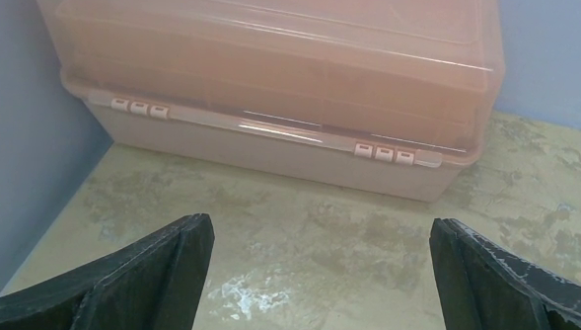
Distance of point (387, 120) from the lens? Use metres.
Point (387, 120) sits about 0.381 m away.
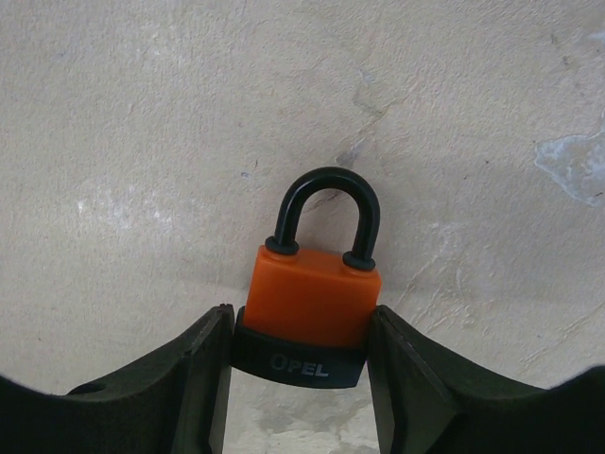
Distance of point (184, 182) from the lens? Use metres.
Point (184, 182) sits about 0.151 m away.
